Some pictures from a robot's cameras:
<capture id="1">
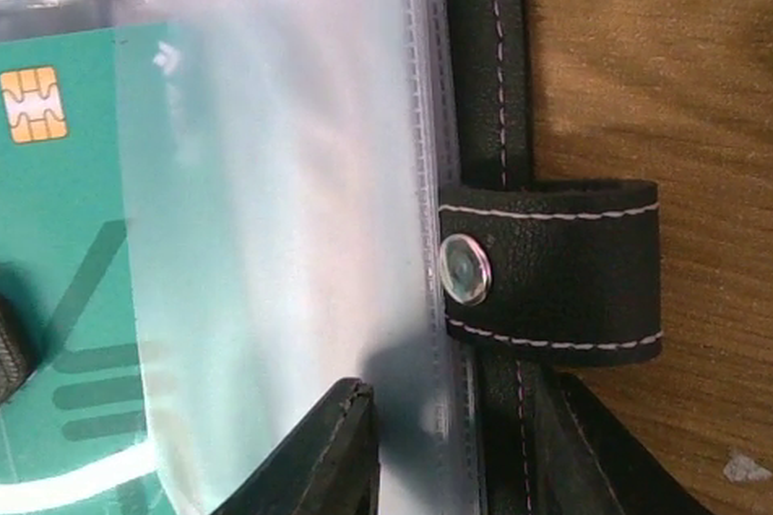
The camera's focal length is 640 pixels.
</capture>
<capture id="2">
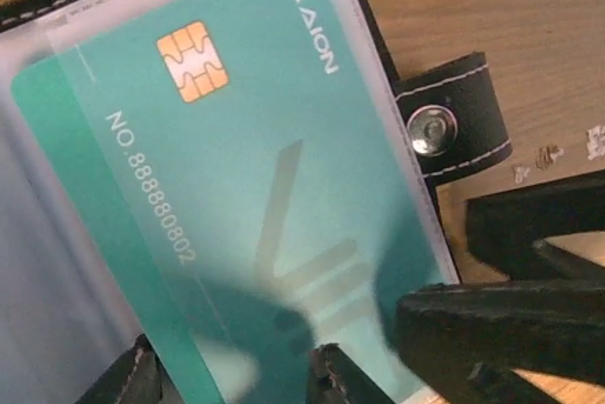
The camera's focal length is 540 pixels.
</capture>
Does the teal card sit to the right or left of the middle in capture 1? left
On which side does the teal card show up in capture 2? left
